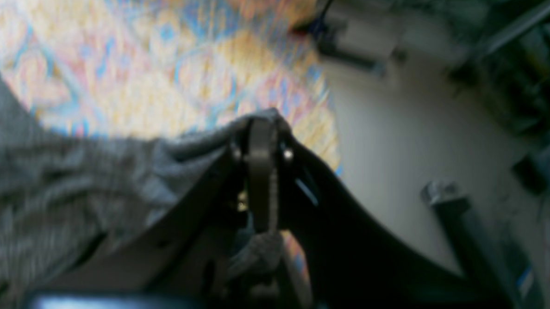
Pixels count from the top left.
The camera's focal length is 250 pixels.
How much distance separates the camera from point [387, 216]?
36.5cm.
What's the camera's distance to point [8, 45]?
25.7cm.
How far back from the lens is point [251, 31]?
41.6cm.
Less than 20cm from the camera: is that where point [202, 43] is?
No.
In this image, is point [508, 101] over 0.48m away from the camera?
Yes.
